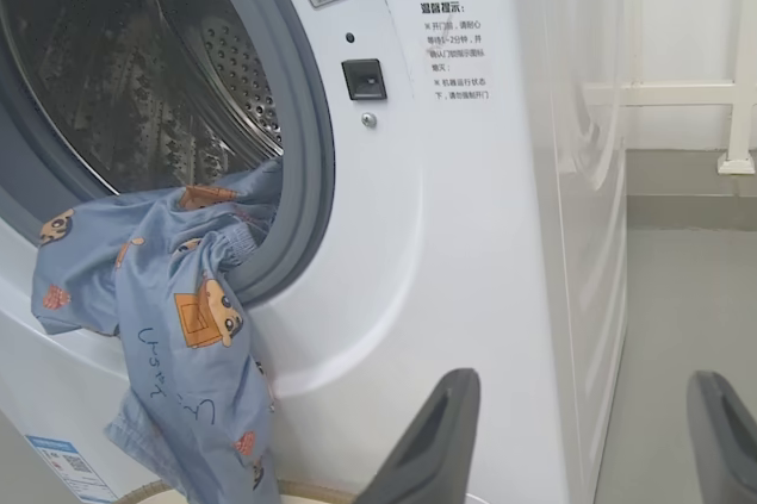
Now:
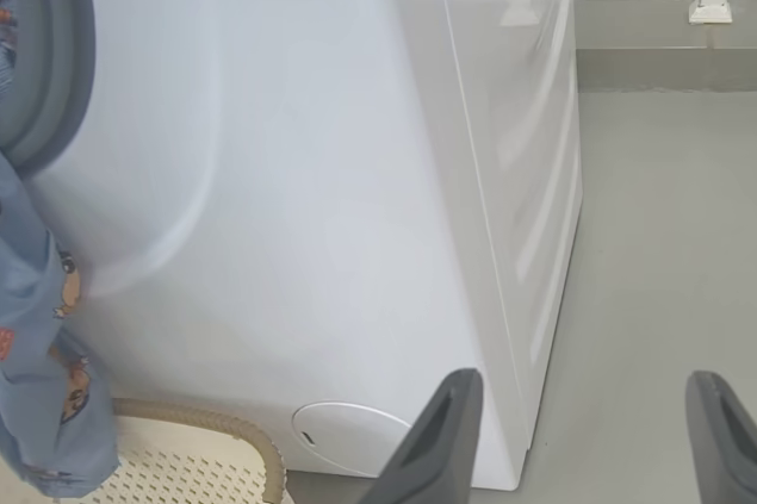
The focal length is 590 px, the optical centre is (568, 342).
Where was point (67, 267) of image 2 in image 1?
[263, 373]
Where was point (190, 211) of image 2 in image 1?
[366, 339]
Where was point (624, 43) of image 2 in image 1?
[663, 190]
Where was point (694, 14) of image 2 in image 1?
[722, 167]
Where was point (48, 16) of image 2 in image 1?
[299, 212]
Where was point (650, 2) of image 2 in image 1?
[685, 155]
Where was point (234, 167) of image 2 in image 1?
[409, 312]
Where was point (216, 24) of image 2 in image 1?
[420, 228]
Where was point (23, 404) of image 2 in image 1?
[215, 477]
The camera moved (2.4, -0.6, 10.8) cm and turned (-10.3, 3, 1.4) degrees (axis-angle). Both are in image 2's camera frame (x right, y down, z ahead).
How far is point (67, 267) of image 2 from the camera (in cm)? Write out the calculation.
Same point in image 1: (263, 373)
Lens distortion: too large to triangulate
Depth ≈ 32.7 cm
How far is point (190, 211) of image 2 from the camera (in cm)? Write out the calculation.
Same point in image 1: (366, 339)
Lens distortion: small
Without the rotation = (366, 339) rotated by (10.3, -3, -1.4) degrees = (326, 236)
Disparity in x = 326 - 190 = 136 px
Pixels from centre = 326 - 568 = -242 px
Depth = (focal length * move right - pixels from centre * move ahead) / disparity = (590 * 2.4 - (-242) * 10.8) / 136 = (1416 - (-2613.6)) / 136 = 4029.6 / 136 = 29.6 cm
